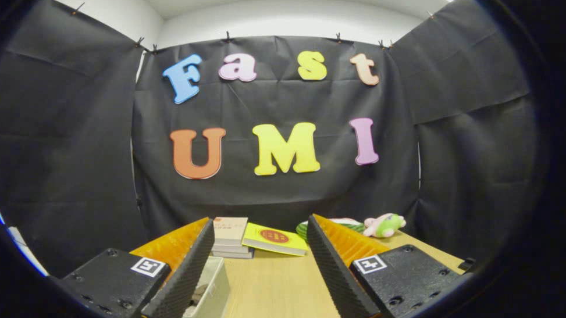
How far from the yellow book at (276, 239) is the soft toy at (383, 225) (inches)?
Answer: Around 18.2 in.
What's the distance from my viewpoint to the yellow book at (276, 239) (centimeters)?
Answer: It's roughly 70.2 cm from the lens.
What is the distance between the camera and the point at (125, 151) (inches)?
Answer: I'd say 34.7 in.
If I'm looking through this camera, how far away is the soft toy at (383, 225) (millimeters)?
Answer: It's roughly 694 mm from the lens.
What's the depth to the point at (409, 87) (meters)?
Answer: 1.047 m, roughly.
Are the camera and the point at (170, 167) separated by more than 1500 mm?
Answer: no
